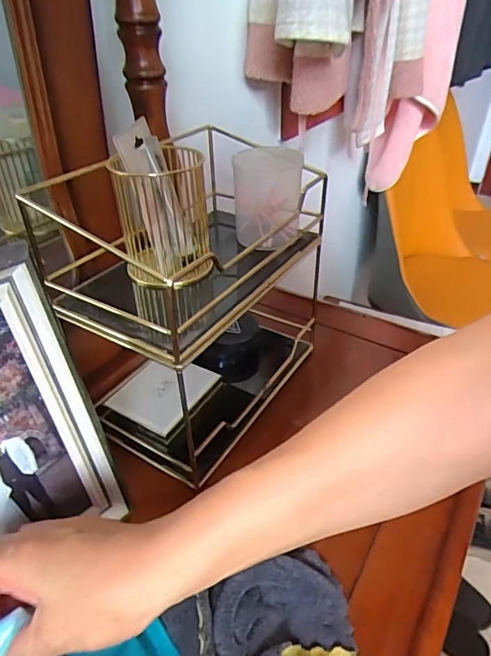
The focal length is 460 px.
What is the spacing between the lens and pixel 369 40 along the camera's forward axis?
0.67 m

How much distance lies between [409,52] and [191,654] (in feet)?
3.33

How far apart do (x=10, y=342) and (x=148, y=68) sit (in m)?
0.30

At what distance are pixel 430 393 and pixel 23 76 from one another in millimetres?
377

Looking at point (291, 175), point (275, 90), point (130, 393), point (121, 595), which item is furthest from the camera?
point (275, 90)

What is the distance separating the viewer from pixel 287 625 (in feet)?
1.08

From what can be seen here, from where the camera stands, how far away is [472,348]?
0.819ft

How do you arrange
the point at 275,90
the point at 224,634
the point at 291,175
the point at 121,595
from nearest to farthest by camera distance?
the point at 121,595 < the point at 224,634 < the point at 291,175 < the point at 275,90

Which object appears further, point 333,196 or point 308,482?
point 333,196

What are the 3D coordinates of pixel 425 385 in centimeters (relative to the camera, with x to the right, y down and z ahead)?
(10.0, 3.2, 25.3)

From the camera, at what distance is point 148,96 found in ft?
1.49

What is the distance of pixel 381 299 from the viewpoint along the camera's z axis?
1.52 meters

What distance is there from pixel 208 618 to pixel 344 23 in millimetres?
626

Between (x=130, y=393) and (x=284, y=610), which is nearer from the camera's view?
(x=284, y=610)

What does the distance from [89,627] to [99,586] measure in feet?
0.07

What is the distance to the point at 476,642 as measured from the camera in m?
1.06

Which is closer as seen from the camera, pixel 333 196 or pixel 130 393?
pixel 130 393

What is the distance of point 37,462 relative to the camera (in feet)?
1.11

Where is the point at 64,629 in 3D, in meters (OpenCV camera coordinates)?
(-0.095, 0.158, 0.240)

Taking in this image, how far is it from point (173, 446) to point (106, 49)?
0.40 meters

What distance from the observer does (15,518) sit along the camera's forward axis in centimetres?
33.9

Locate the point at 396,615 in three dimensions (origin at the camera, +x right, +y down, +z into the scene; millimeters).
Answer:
(114, 216, 345)

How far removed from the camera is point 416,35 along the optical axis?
2.807 feet
